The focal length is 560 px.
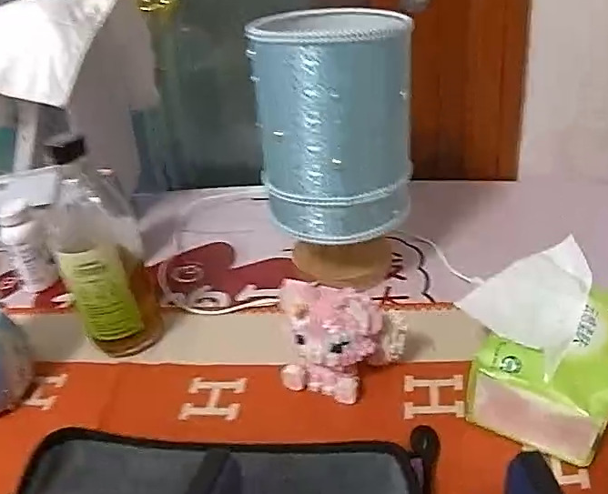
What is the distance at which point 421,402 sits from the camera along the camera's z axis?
1.325 feet

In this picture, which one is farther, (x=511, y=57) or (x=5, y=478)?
(x=511, y=57)

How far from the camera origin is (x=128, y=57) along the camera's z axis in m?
0.64

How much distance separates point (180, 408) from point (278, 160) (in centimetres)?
21.8

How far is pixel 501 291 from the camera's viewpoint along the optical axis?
1.309 ft

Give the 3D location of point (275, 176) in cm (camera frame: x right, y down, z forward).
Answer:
(-2.5, -6.1, 48.3)

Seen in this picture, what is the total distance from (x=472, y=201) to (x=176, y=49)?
434mm

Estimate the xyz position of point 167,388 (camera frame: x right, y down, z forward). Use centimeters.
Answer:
(-11.5, 11.5, 44.5)

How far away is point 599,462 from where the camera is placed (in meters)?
0.33

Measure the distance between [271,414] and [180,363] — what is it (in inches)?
4.08

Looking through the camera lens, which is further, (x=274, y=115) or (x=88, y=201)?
(x=274, y=115)

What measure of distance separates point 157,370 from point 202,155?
40.7 cm

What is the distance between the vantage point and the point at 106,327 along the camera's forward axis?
458 mm

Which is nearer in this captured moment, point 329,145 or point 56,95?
point 329,145

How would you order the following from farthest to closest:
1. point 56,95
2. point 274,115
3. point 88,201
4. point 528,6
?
point 528,6 > point 56,95 > point 274,115 > point 88,201

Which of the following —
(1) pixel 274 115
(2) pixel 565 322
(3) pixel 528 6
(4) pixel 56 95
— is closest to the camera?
(2) pixel 565 322

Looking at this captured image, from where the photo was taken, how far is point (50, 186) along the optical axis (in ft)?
1.96

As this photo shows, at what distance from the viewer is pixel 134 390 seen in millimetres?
446

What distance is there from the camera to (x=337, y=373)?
1.366 ft

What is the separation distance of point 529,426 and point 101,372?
35.9 cm

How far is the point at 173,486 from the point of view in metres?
0.35

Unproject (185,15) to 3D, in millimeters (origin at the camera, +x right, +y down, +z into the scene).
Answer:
(-159, -302, 672)

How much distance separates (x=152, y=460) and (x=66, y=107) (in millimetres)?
385
